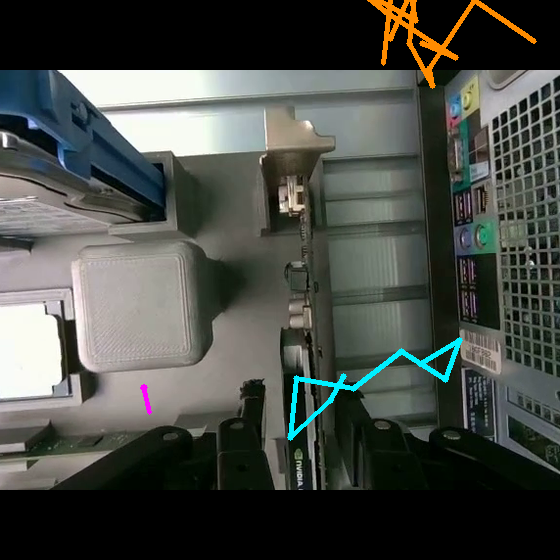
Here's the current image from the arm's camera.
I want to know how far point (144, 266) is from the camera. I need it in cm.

8.3

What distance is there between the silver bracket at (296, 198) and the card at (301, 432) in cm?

9.2

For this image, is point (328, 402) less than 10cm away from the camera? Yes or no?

no

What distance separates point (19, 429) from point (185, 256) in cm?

20.2

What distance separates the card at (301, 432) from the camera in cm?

15.2

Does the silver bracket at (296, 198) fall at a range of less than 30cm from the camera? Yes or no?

yes

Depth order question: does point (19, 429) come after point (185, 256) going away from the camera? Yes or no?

yes

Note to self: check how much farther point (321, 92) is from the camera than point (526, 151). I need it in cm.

6.9

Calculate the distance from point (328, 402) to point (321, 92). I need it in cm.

18.3

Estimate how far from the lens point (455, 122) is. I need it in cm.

20.6

